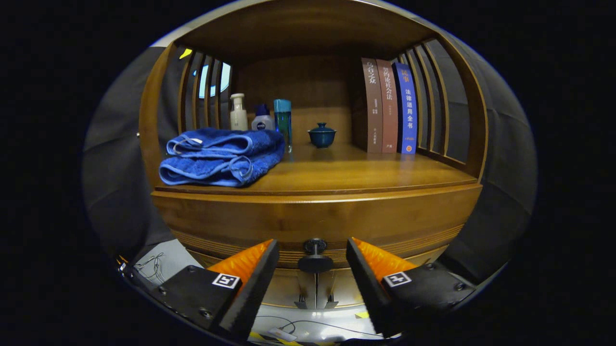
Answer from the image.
How far into the scene is the spot at pixel (x=361, y=150), counting from the camera?
14 inches

Now find how far the drawer located at (x=313, y=221) is from the towel located at (x=221, y=156).
5 inches

I'd like the distance from the camera to the counter located at (x=366, y=173).
8 inches

